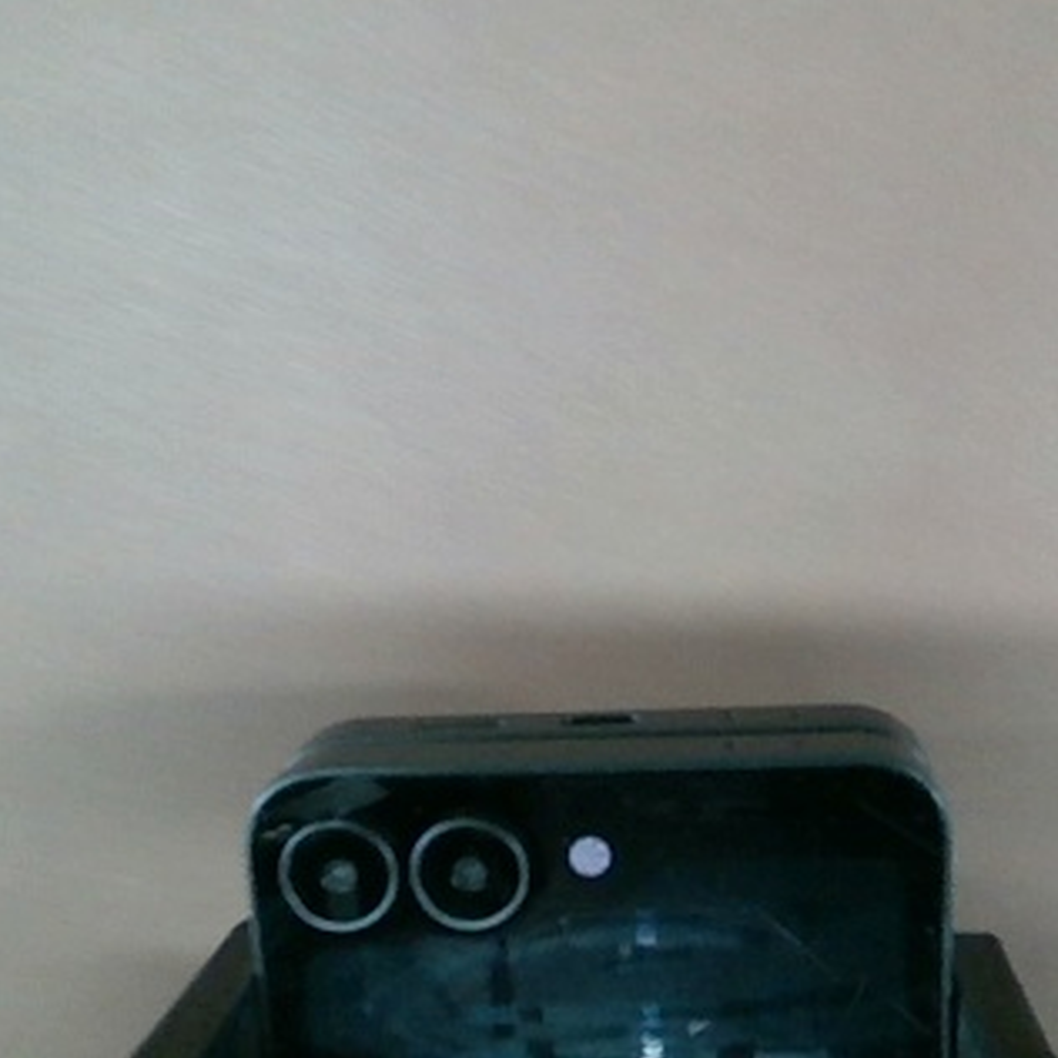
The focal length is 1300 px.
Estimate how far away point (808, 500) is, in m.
0.195
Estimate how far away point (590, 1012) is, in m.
0.129
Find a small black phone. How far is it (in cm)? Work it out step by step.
Position in the image: (604, 972)
Edges: (266, 991), (949, 991)
Size in the image = 949 − 266 = 683 px
Physical size ≈ 6.8 cm
Depth = focal length × physical size ÷ size in the image = 1300 × 6.8 ÷ 683 = 12.9 cm
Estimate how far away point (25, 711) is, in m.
0.183
